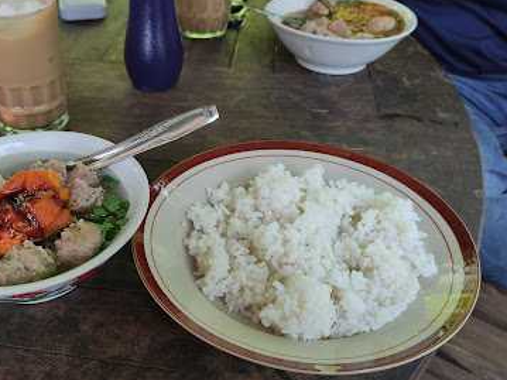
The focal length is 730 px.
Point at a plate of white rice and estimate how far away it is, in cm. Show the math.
Pixel: (305, 257)
Edge pixels: (141, 226), (478, 288)
Apparent size = √((478 − 141)² + (288 − 226)²) = 343 px
Actual size ≈ 22.6 cm
Depth = focal length × actual size ÷ apparent size = 730 × 22.6 ÷ 343 = 48.1 cm
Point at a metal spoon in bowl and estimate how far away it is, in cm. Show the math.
Pixel: (150, 137)
Edge pixels: (68, 167), (218, 112)
Apparent size = √((218 − 68)² + (167 − 112)²) = 160 px
Actual size ≈ 11.6 cm
Depth = focal length × actual size ÷ apparent size = 730 × 11.6 ÷ 160 = 52.9 cm
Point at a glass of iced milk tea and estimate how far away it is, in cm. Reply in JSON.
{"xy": [13, 54], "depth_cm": 59.8}
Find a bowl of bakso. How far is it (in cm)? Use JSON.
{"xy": [17, 216], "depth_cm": 47.6}
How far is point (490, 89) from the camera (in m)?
0.837
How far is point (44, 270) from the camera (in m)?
0.448
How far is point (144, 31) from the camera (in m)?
0.656
